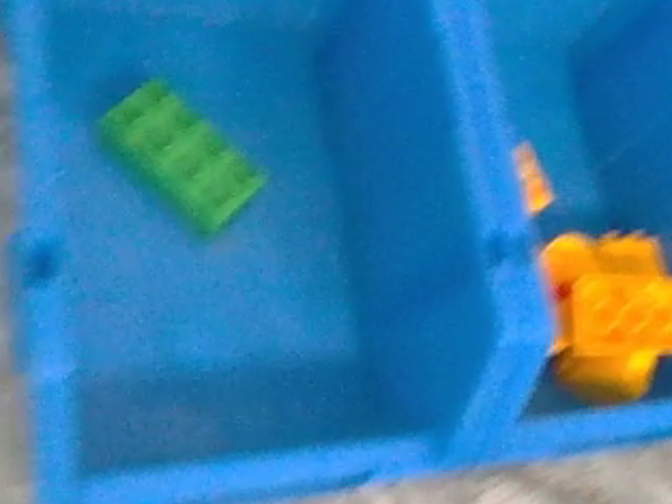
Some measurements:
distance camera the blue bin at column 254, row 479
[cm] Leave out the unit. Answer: 27.9
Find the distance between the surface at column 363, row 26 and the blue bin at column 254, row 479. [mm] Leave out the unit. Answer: 193
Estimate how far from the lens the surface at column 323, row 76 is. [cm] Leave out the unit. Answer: 40.4
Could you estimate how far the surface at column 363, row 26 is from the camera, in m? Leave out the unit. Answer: 0.361
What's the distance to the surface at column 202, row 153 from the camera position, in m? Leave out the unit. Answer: 0.356
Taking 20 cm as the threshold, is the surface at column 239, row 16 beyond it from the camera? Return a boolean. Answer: true
